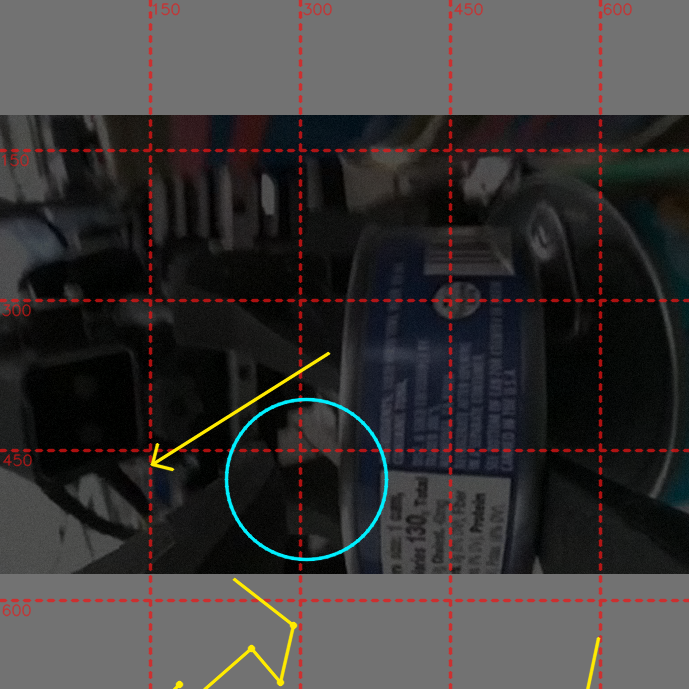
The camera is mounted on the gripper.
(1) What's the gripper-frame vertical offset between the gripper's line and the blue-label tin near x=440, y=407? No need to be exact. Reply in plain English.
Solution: Nudge it 2 centimeters up.
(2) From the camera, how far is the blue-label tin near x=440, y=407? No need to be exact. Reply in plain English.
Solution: Estimated at 9 centimeters.
